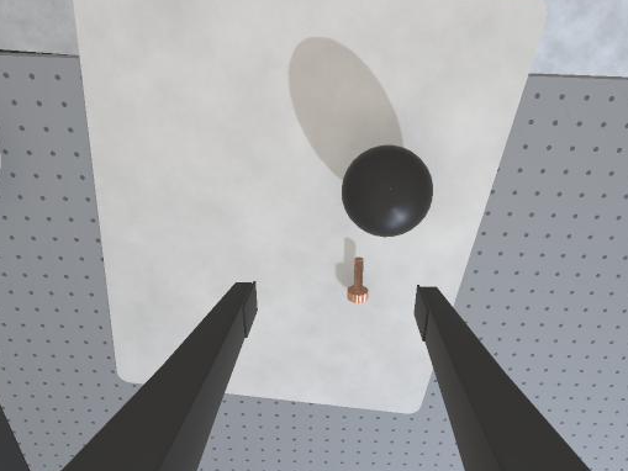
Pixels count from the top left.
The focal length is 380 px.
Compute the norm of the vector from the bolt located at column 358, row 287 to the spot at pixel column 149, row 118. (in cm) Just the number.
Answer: 21.5
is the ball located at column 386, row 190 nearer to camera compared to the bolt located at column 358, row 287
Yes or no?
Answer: Yes
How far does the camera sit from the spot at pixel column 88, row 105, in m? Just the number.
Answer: 0.301
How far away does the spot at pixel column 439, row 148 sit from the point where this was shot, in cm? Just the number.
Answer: 29.4
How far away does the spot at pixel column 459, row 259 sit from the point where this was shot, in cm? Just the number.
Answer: 32.9
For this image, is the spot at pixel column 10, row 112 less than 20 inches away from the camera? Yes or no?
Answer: Yes
